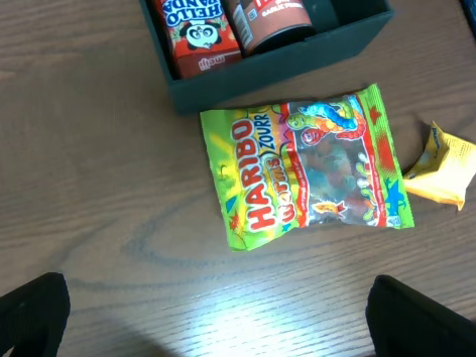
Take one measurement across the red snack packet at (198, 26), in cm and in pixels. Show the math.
Actual size: about 5.6 cm
Endpoints: (168, 37), (226, 17)
Apparent size = sqrt((226 - 168)^2 + (37 - 17)^2) = 61 px
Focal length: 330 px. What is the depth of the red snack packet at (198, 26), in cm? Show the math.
Depth = focal length * actual size / apparent size = 330 * 5.6 / 61 = 30.3 cm
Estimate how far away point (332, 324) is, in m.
0.316
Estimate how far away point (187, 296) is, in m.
0.320
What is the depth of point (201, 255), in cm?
32.5
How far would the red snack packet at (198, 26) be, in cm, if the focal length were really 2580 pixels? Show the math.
Depth = focal length * actual size / apparent size = 2580 * 5.6 / 61 = 236.9 cm
